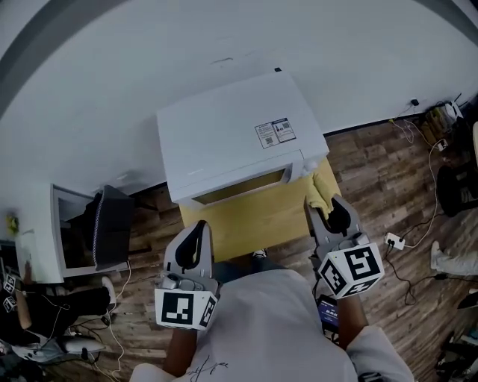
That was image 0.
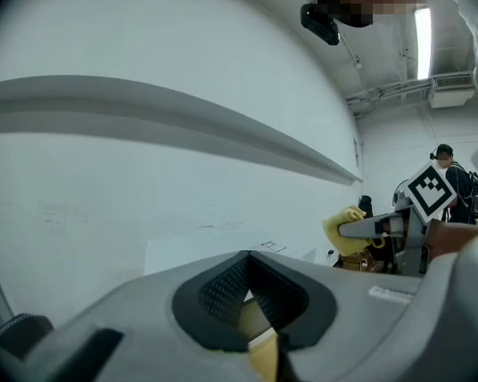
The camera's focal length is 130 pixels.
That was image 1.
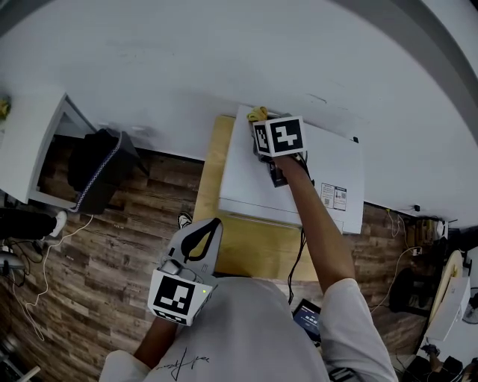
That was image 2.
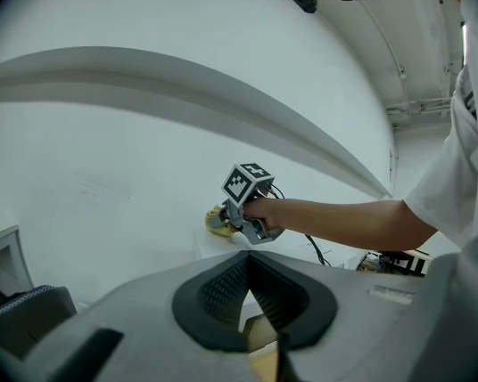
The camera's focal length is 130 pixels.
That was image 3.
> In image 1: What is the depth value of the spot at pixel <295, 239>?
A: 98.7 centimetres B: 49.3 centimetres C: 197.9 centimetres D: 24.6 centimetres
A
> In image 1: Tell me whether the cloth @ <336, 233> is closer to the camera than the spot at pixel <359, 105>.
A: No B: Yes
B
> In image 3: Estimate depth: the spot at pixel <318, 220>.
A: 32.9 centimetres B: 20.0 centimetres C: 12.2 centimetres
B
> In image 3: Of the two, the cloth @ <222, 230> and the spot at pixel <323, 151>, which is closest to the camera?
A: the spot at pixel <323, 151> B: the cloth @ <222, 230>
B
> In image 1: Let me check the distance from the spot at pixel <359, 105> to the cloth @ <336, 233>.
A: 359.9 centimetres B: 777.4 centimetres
A
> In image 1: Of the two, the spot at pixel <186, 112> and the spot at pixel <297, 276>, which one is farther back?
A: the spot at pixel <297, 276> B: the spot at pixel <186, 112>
B
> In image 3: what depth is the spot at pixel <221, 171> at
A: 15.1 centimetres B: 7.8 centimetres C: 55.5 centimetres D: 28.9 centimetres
C
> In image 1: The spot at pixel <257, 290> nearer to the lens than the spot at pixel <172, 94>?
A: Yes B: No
A
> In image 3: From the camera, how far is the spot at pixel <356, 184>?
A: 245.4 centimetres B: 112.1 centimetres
B
